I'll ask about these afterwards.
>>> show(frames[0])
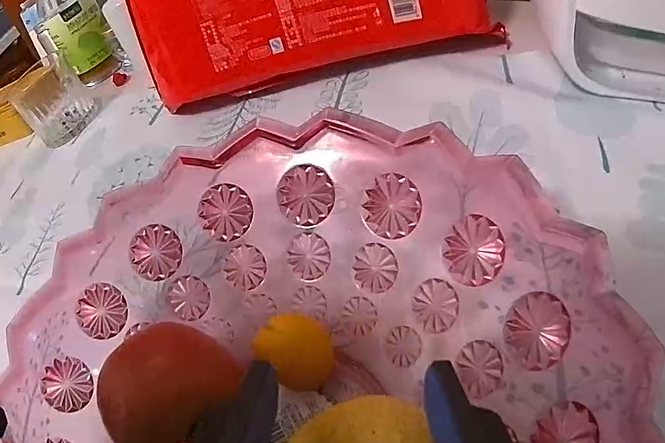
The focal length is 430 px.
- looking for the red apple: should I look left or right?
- Left.
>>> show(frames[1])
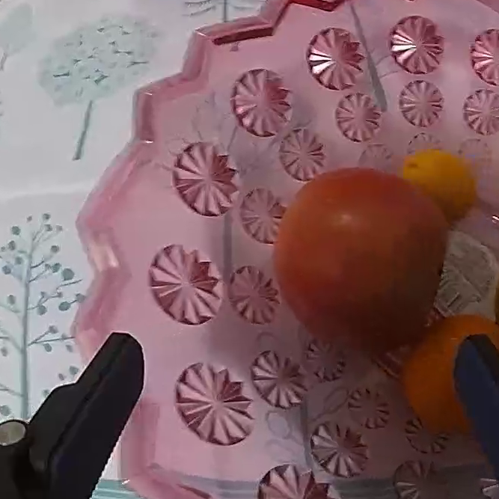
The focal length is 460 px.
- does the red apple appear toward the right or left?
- Right.
